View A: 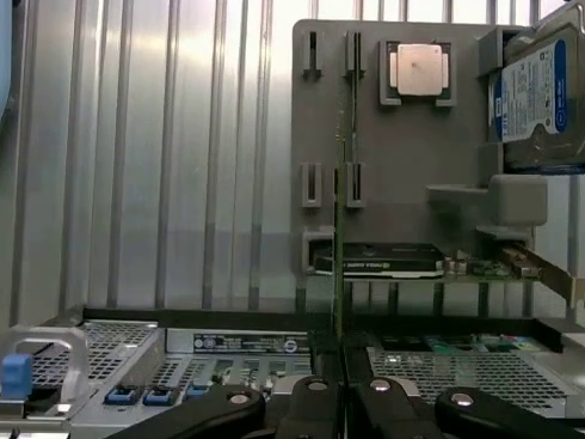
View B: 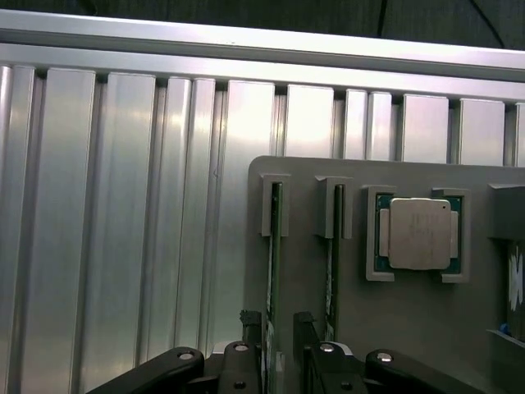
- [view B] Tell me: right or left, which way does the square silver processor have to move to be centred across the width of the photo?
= left
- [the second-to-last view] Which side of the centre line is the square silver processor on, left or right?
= right
